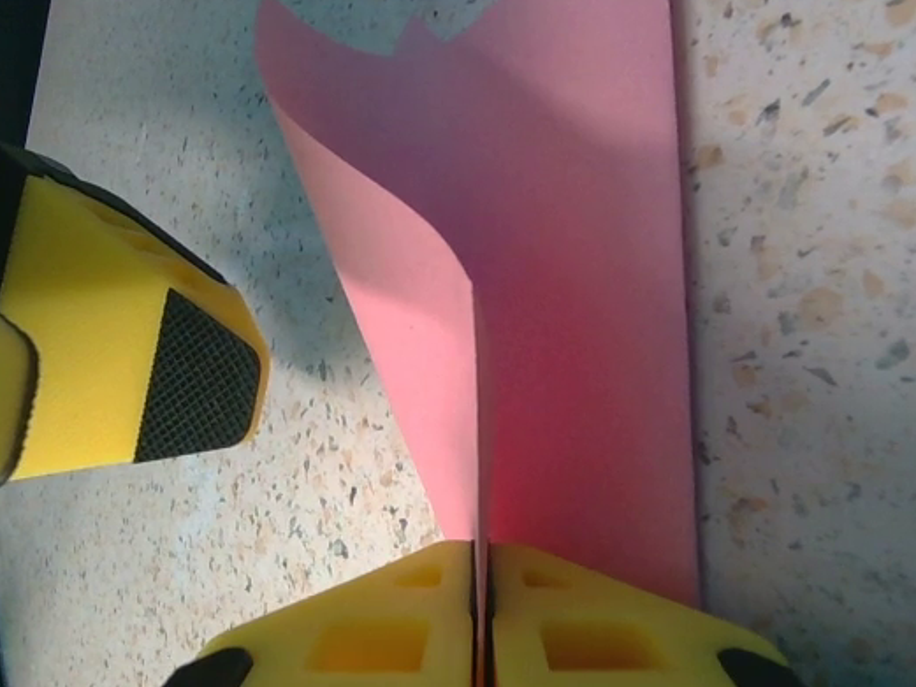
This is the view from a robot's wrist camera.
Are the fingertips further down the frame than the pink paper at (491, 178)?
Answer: Yep
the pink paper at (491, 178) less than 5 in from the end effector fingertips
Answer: Yep
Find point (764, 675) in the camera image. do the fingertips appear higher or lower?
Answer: Higher
